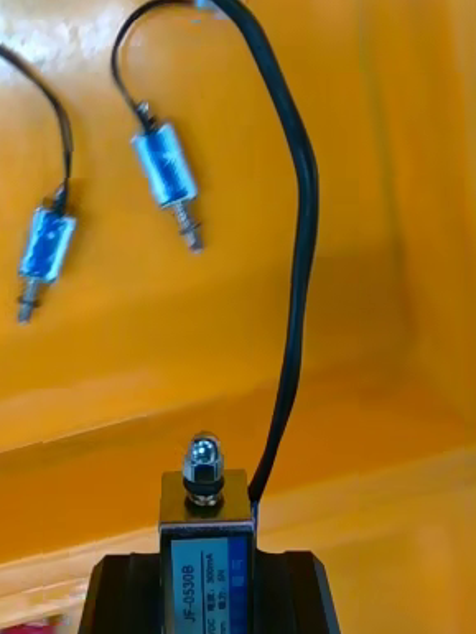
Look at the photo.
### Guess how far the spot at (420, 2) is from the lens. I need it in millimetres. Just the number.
193

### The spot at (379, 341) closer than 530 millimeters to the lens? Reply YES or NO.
YES.

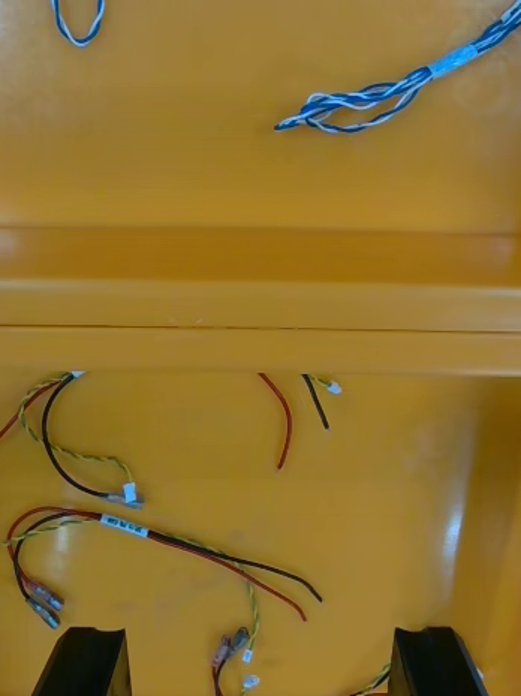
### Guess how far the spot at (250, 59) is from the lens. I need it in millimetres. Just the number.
215

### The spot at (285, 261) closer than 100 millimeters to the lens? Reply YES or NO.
NO.

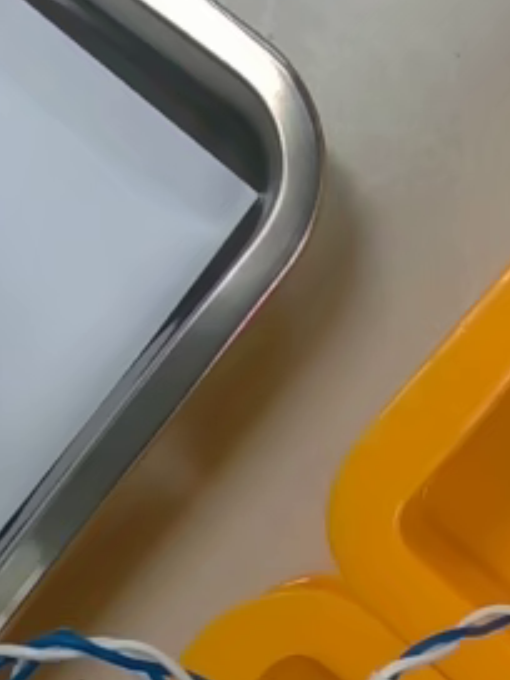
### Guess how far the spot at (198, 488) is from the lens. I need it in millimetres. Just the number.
276

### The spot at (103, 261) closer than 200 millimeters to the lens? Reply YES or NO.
NO.

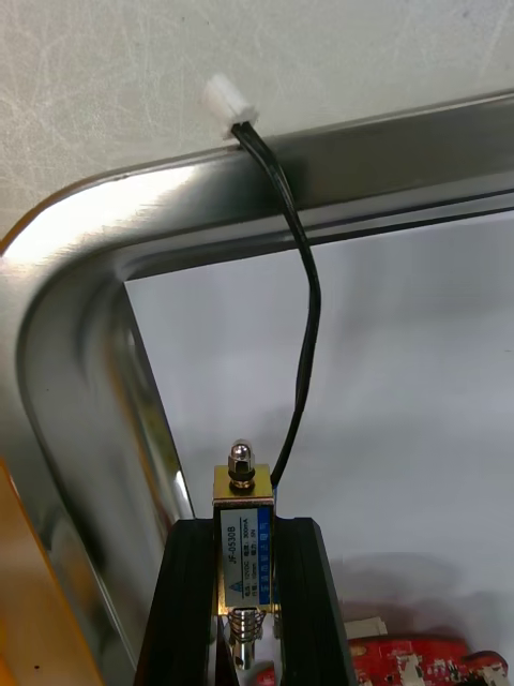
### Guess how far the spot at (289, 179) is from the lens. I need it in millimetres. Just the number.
69

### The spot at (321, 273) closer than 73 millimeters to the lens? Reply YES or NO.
NO.

